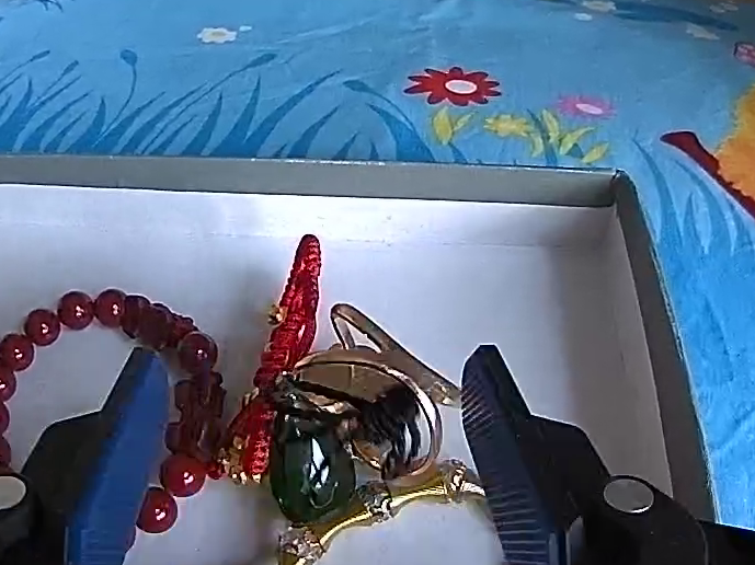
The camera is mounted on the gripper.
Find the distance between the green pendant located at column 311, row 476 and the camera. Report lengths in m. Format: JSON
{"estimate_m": 0.136}
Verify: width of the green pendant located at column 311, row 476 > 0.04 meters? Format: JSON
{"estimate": false}
